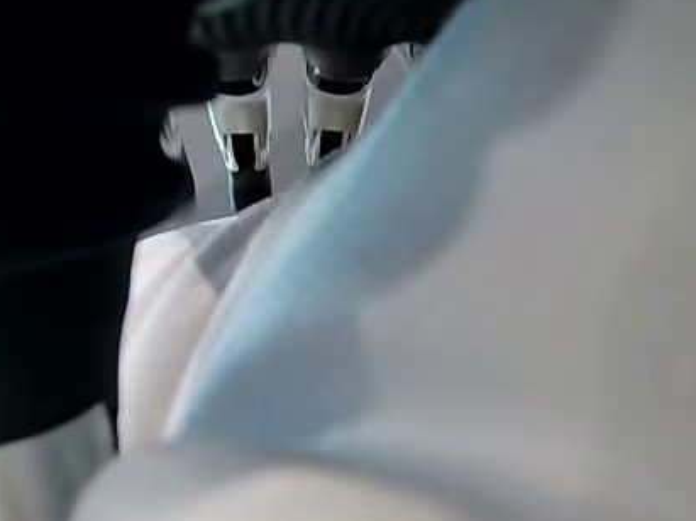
Tell me if the spot at pixel [348, 266] is nearer to the camera than 6 in. (Y/N) Y
Give the 3D distance separating the spot at pixel [88, 379] and the spot at pixel [348, 406]. approx. 1.3 in
Depth estimate for the spot at pixel [349, 413], please. approx. 2.6 in
Can you tell how far the spot at pixel [348, 406] is from the camera? approx. 2.6 in
For this image, is the spot at pixel [88, 379] less than 4.4 in away from the camera? (Y/N) Y
Where along the depth axis is the spot at pixel [307, 9], counting from the camera? approx. 3.2 in
